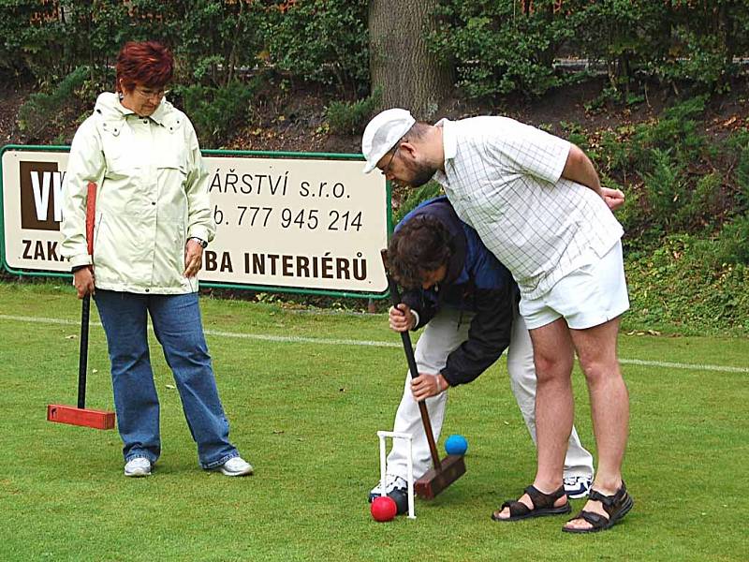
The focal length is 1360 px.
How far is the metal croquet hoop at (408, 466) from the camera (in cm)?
526.2
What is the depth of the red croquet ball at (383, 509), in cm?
523.4
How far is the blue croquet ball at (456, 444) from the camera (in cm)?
585.9
